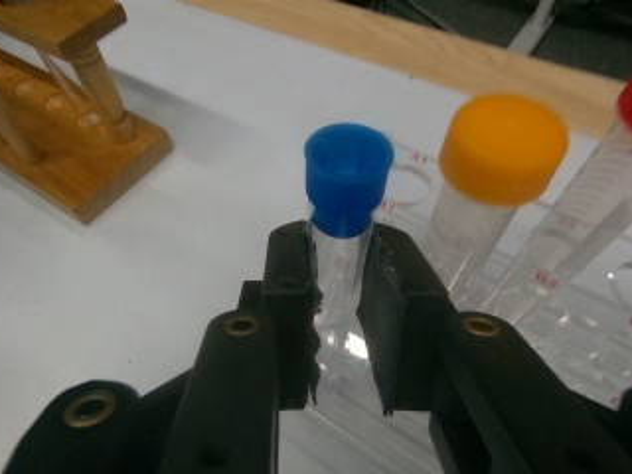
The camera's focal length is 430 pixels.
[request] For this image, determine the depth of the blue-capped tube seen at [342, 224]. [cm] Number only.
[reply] 7.1
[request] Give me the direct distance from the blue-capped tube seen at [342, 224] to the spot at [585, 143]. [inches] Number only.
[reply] 9.5
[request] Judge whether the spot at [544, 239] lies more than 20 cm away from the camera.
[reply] No.
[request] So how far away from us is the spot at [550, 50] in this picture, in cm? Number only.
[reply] 139.4
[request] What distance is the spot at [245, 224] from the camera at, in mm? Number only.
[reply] 218
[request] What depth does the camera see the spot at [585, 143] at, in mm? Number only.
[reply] 253
